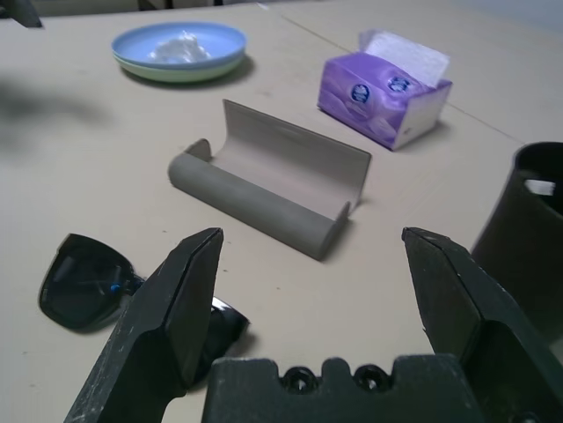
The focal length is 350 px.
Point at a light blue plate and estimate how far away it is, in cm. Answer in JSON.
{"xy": [223, 41], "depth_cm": 54.6}
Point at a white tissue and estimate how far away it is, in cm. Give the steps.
Pixel: (425, 63)
Endpoints: (396, 65), (409, 40)
Size in pixels = √((409 - 396)² + (65 - 40)²) = 28 px
True size ≈ 2.8 cm
Distance from the camera = focal length × true size / size in pixels = 350 × 2.8 / 28 = 35.0 cm
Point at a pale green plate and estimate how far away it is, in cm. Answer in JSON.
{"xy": [163, 75], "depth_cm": 43.7}
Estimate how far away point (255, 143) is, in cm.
33.5
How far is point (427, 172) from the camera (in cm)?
35.5
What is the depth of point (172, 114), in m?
0.40
